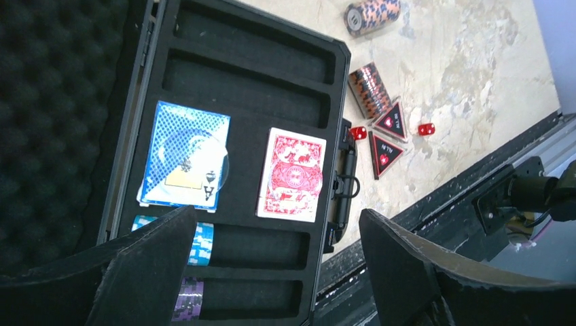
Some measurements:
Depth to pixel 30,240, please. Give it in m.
Around 0.208 m
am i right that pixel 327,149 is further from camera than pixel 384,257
Yes
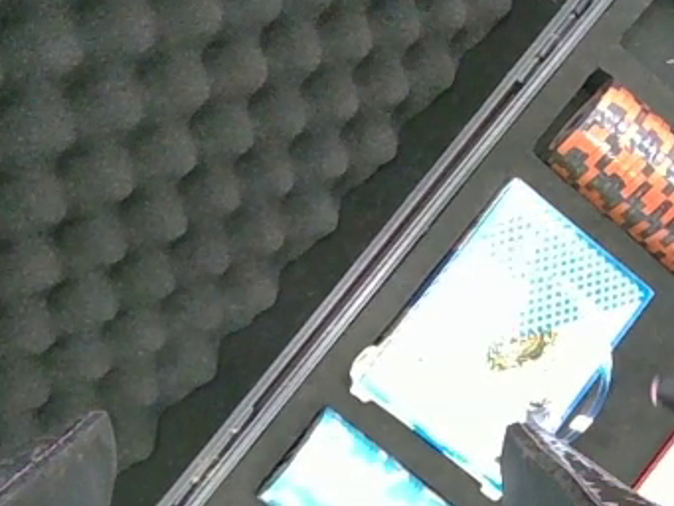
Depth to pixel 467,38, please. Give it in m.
Around 0.307 m
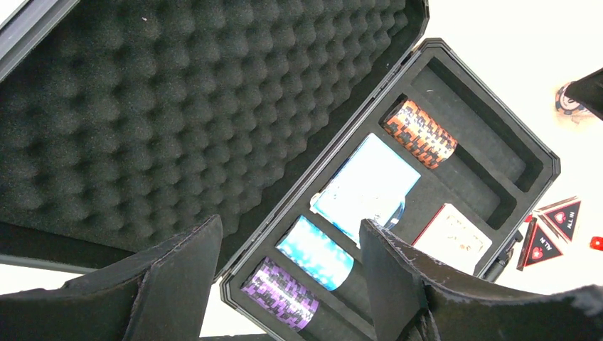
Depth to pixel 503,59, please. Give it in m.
Around 0.374 m
